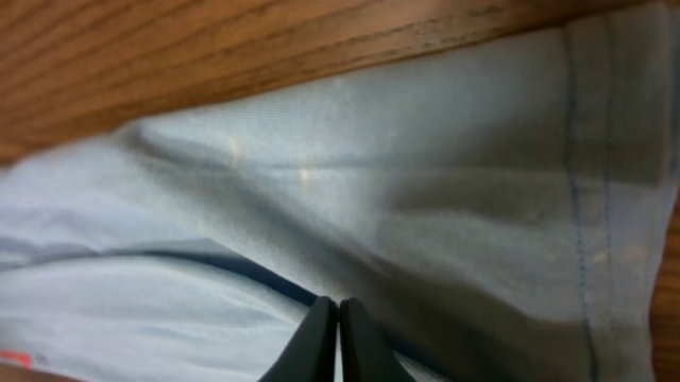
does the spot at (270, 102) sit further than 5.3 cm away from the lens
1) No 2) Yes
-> 2
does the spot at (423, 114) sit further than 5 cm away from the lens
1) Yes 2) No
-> 1
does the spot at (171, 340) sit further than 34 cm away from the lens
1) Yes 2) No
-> 2
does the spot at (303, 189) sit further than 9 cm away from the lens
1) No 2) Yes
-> 2
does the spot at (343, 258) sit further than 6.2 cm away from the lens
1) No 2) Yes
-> 2
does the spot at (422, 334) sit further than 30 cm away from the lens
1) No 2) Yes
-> 1
